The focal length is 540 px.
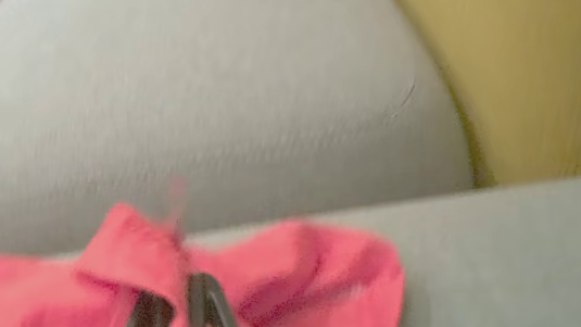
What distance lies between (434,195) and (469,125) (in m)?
0.08

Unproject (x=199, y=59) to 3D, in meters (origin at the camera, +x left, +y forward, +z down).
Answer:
(0.076, 0.456, -0.086)

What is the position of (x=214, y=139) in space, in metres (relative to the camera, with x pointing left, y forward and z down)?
(0.055, 0.392, -0.017)

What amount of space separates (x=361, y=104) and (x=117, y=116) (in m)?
0.18

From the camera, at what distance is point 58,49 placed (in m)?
0.52

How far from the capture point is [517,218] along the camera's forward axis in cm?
24.3

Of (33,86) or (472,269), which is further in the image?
(33,86)

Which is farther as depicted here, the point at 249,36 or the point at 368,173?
the point at 249,36

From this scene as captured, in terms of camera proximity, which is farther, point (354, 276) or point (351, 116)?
point (351, 116)

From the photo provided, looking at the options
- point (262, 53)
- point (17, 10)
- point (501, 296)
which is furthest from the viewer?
point (17, 10)

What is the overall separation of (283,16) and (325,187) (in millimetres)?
184

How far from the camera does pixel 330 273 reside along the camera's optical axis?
176mm

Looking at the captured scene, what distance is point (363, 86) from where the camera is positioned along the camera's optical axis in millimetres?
416

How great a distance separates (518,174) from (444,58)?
5.01 inches

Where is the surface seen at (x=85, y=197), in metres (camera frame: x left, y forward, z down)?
(0.153, 0.385, 0.023)

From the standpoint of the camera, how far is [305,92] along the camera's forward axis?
0.41 meters

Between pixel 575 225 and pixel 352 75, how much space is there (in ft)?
0.72

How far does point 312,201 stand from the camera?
0.39m

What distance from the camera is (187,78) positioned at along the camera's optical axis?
0.44 metres

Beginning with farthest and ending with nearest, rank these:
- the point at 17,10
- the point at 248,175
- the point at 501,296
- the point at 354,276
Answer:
1. the point at 17,10
2. the point at 248,175
3. the point at 501,296
4. the point at 354,276

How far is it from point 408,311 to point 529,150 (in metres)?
0.23

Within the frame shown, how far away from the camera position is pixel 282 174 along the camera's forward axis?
0.39 meters

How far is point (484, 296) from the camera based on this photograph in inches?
8.02
